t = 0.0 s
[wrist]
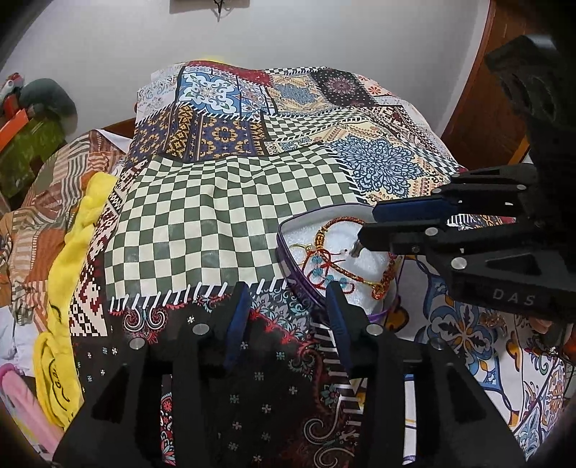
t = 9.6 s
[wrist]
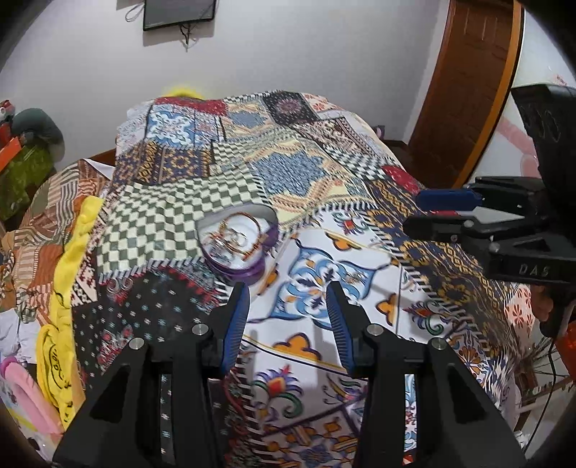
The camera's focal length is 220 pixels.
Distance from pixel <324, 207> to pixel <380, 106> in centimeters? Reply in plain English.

The 3D distance between pixel <380, 106> and pixel <324, 207> comes to 185.3 cm.

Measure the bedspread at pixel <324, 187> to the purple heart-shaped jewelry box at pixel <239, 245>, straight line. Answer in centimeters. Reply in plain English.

Measured in 3D, the distance from the bedspread at pixel <324, 187> to the purple heart-shaped jewelry box at pixel <239, 245> is 16.2 cm.

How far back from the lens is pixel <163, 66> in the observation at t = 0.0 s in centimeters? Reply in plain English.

Pixel <163, 66> in the observation at t = 0.0 s is at a depth of 79.7 cm.

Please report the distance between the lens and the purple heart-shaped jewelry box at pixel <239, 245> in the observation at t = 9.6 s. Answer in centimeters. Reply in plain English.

The purple heart-shaped jewelry box at pixel <239, 245> in the observation at t = 9.6 s has a depth from the camera of 24.1 cm.

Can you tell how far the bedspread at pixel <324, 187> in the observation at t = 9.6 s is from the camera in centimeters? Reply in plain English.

Measured from the camera, the bedspread at pixel <324, 187> in the observation at t = 9.6 s is 32.9 cm away.

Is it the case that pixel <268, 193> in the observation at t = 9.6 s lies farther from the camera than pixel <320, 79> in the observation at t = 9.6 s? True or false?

false

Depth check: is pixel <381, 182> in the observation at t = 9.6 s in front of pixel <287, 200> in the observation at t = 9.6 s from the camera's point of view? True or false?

false

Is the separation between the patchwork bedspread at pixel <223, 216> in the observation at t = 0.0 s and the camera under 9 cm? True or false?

false

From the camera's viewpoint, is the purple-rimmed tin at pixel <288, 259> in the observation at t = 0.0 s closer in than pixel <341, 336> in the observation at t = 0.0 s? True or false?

false

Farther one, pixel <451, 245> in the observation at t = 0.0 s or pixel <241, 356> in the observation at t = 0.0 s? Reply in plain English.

Between pixel <451, 245> in the observation at t = 0.0 s and pixel <241, 356> in the observation at t = 0.0 s, the greater distance from the camera belongs to pixel <241, 356> in the observation at t = 0.0 s.

